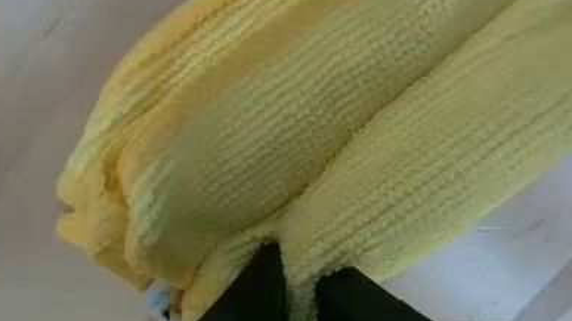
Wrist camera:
A string stretched from the small pale tag near 158,303 to pixel 549,241 would measure 3.7 inches.
The depth of pixel 343,311 is 2.9 inches.
The vector from pixel 274,159 to the yellow towel near 361,104 has a length of 0.8 inches.
The yellow towel near 361,104 lies at roughly 3.8 inches from the camera.
